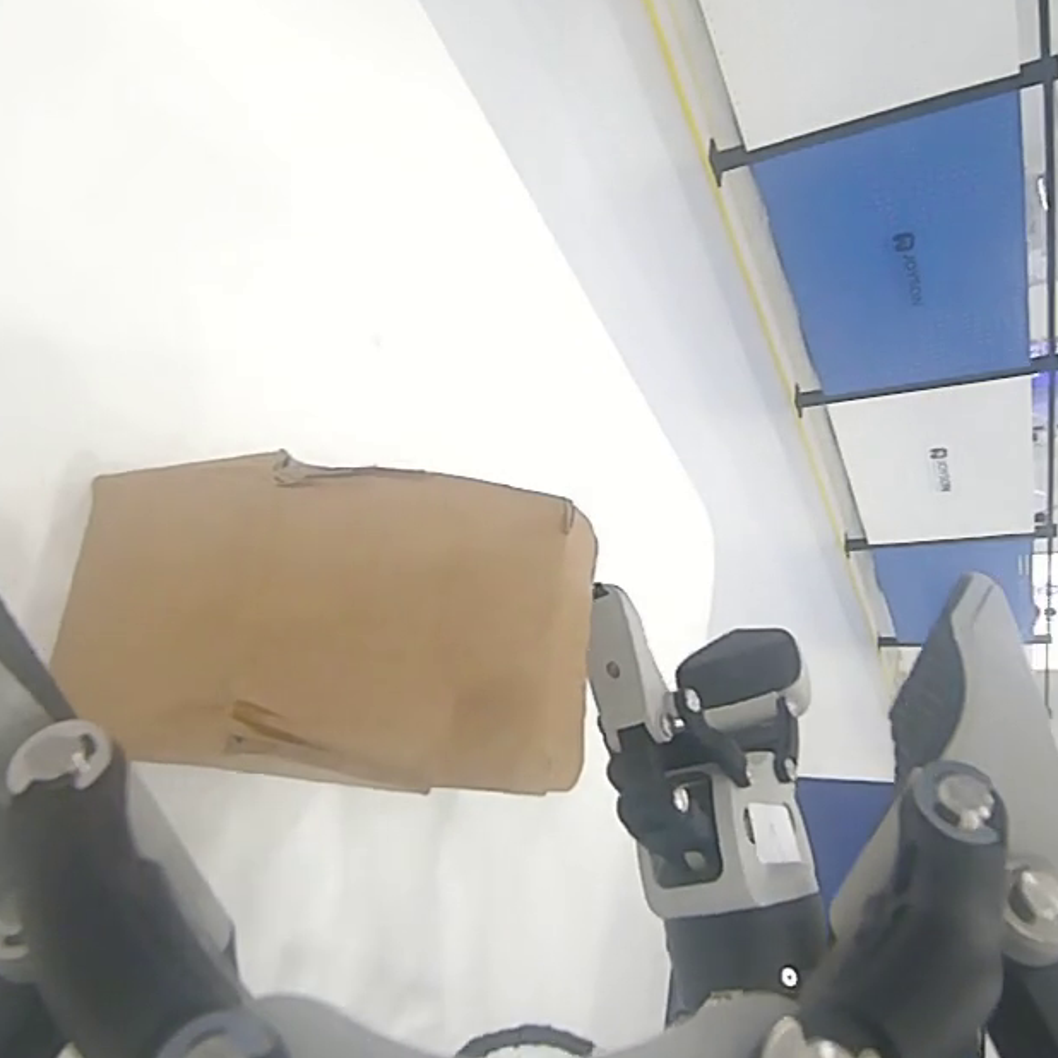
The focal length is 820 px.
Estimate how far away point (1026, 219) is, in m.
3.03
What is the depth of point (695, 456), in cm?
275.5
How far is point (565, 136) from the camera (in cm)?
208.9
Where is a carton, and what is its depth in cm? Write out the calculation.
Location: (326, 651)
Endpoints: (308, 778), (345, 469)
Apparent size = √((345 − 308)² + (778 − 469)²) = 311 px
True size ≈ 7.6 cm
Distance from the camera = focal length × true size / apparent size = 820 × 7.6 / 311 = 20.0 cm
